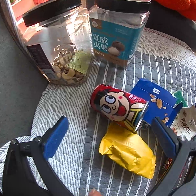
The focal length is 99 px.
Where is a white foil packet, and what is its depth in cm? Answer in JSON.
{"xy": [186, 125], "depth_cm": 15.0}
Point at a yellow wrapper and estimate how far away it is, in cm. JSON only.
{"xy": [127, 154], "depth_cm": 12.5}
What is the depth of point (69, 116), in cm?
17.6
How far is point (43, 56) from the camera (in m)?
0.123
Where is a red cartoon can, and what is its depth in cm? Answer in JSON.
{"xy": [118, 107], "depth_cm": 13.2}
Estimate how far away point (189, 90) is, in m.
0.223
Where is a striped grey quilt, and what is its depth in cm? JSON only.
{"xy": [75, 104], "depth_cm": 18.6}
